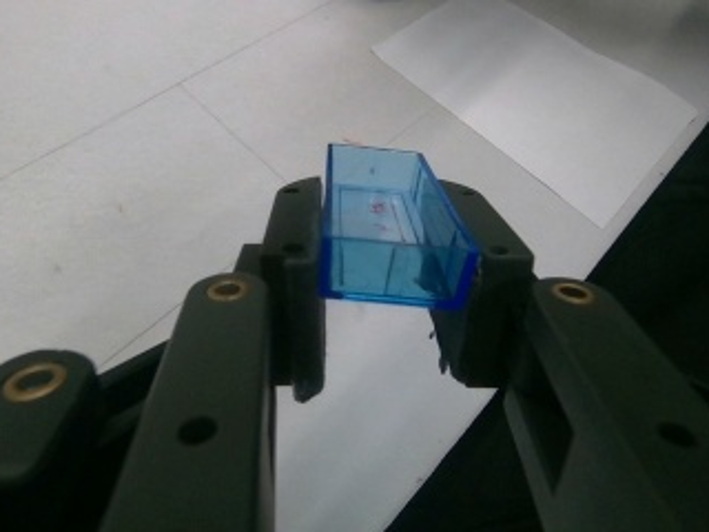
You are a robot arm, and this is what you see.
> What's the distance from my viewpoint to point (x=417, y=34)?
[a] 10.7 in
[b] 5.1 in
[a]
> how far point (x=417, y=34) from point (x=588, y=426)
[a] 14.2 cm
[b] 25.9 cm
[b]
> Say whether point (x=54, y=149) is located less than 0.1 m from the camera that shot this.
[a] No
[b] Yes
[a]
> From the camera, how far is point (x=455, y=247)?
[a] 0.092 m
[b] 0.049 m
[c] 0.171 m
[a]
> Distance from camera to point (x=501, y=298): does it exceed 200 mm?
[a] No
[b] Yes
[a]
